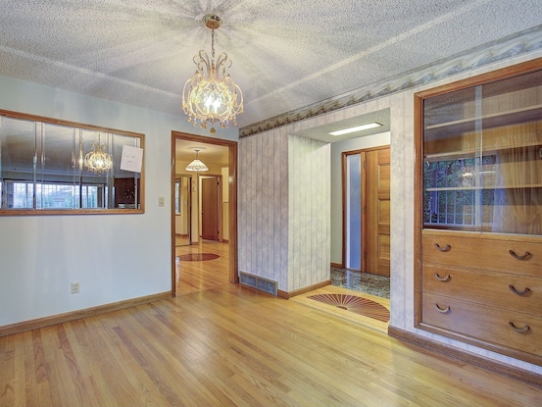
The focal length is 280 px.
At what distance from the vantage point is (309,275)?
383 cm

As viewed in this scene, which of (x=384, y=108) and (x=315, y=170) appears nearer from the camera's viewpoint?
(x=384, y=108)

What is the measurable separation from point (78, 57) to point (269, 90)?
1695mm

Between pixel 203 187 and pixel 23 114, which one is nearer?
pixel 23 114

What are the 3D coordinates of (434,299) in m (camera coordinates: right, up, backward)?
(1.34, -0.79, -2.33)

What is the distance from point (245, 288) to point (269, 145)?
2.03m

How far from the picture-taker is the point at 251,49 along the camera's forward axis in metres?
2.21

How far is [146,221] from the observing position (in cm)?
340

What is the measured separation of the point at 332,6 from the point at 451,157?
1506 millimetres

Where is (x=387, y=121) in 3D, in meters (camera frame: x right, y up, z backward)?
(1.25, 0.88, -3.05)

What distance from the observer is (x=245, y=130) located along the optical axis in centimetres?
420

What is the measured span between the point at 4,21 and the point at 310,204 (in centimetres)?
329

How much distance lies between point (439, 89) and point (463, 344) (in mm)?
2015

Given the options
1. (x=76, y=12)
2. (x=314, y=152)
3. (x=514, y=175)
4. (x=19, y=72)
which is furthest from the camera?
(x=314, y=152)

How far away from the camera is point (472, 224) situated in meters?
2.22

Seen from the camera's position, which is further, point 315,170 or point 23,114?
point 315,170

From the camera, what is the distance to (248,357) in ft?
7.14

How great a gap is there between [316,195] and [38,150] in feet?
10.5

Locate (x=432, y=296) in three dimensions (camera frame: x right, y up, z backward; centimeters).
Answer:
(133, -77, -234)

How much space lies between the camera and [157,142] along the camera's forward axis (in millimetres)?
3494

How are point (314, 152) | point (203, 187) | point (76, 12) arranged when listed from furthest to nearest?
point (203, 187) > point (314, 152) > point (76, 12)

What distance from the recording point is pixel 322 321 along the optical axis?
2874mm

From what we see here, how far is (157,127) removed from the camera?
349cm
